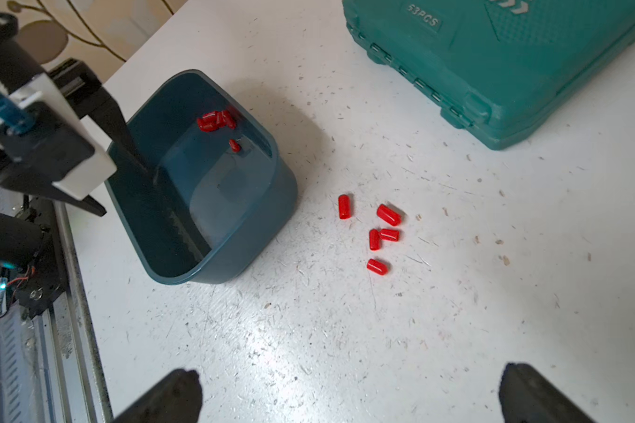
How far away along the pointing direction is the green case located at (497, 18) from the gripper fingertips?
around 24.4 cm

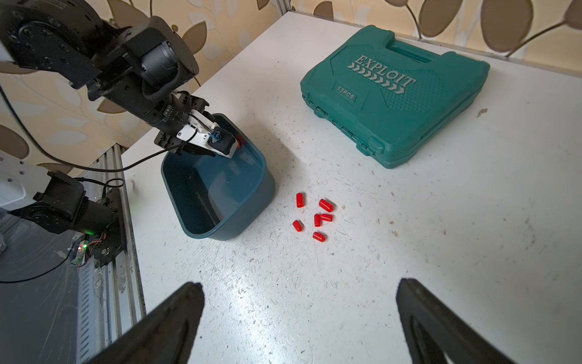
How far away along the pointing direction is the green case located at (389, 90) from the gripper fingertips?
around 27.5 cm

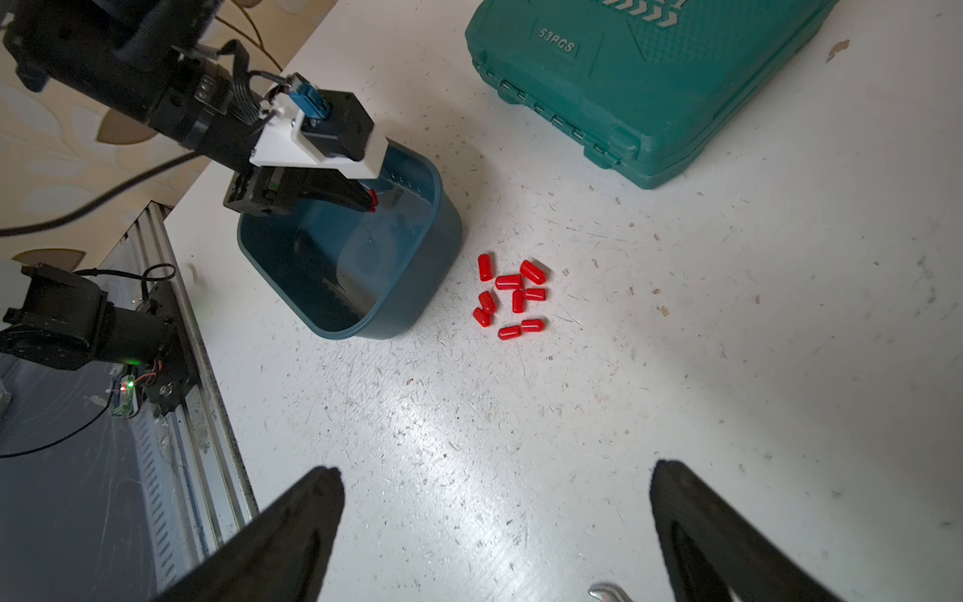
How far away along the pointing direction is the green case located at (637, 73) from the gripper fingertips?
around 21.9 cm

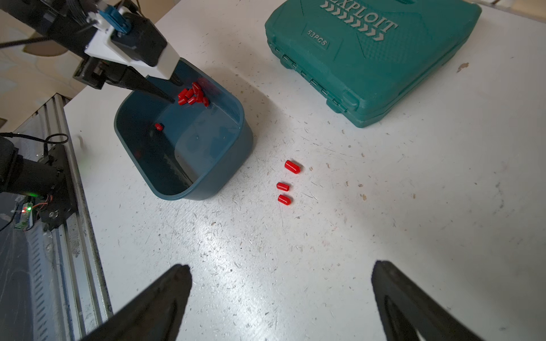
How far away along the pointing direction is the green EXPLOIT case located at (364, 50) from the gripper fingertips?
around 22.5 cm

